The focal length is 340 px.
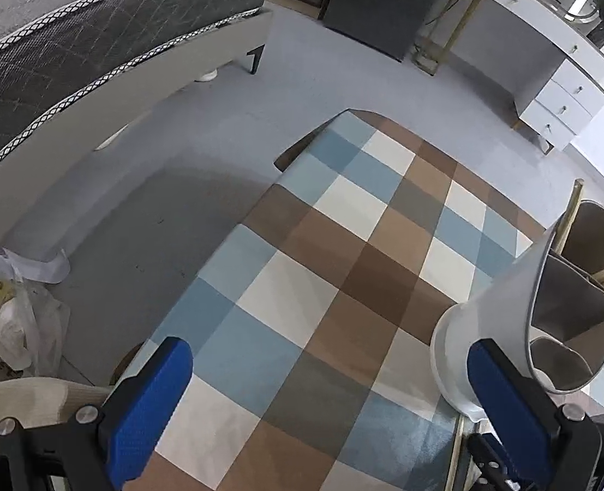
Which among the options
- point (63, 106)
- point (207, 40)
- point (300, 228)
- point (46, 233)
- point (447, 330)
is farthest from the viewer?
point (207, 40)

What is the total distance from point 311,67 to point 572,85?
1314 mm

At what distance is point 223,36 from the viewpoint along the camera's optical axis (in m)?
0.739

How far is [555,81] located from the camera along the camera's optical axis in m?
1.179

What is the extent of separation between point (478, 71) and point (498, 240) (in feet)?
6.267

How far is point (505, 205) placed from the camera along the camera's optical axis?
437 millimetres

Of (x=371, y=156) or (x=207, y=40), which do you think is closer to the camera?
(x=371, y=156)

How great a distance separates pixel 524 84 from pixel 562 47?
53.2 centimetres

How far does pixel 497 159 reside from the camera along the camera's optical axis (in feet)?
4.083

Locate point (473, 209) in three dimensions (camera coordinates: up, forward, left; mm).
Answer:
(49, 404, -226)

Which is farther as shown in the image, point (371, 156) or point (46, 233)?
point (46, 233)

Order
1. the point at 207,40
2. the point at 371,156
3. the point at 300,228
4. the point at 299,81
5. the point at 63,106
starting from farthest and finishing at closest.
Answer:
1. the point at 299,81
2. the point at 207,40
3. the point at 63,106
4. the point at 371,156
5. the point at 300,228

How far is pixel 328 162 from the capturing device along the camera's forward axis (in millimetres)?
367

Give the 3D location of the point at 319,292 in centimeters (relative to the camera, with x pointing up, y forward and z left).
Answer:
(-3.9, 27.8, -1.4)

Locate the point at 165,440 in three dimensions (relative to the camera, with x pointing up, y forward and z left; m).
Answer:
(-0.129, 0.184, 0.094)

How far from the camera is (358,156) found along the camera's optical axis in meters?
0.390

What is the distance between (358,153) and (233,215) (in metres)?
0.393

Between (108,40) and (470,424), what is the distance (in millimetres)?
746

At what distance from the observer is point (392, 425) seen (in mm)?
229

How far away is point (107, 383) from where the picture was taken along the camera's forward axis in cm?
46.8

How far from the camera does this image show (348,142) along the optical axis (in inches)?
15.75

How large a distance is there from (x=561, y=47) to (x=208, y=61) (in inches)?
61.48

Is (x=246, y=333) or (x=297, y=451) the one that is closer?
(x=297, y=451)
